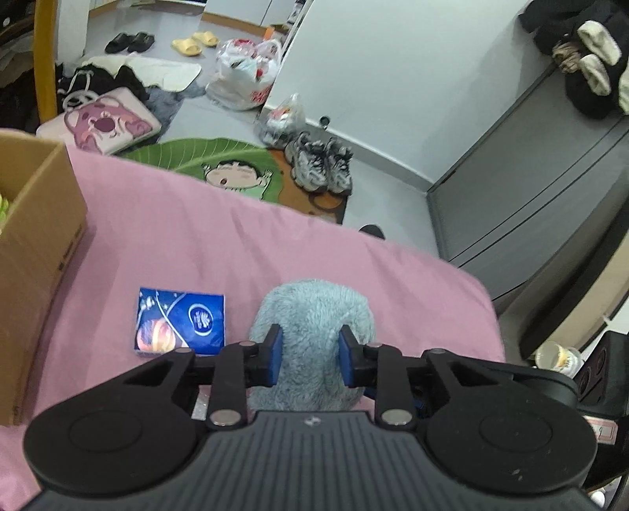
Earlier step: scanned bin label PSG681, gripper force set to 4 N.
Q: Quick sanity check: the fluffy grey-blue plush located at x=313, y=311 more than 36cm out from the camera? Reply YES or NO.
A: NO
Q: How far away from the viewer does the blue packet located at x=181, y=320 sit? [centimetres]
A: 19.8
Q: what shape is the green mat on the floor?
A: Like a leaf
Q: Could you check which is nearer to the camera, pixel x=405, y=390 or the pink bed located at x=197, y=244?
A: pixel x=405, y=390
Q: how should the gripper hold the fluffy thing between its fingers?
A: Gently, it's soft and squashes easily
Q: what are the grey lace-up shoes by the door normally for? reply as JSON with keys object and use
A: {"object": "grey lace-up shoes", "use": "worn on the feet for walking or running"}
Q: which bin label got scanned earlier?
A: The scanned bin label was PSG681.
